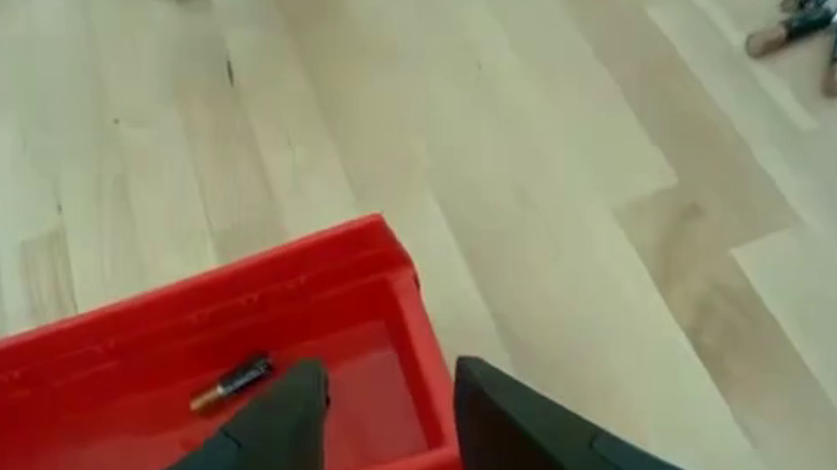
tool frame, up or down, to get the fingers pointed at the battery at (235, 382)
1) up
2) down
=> 2) down
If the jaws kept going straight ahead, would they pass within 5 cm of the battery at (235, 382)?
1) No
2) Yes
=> 1) No
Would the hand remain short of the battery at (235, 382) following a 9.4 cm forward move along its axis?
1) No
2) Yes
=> 2) Yes
